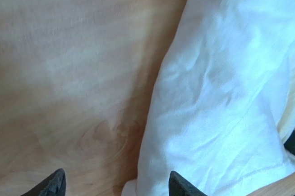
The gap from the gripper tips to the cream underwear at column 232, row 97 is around 3.4 in.
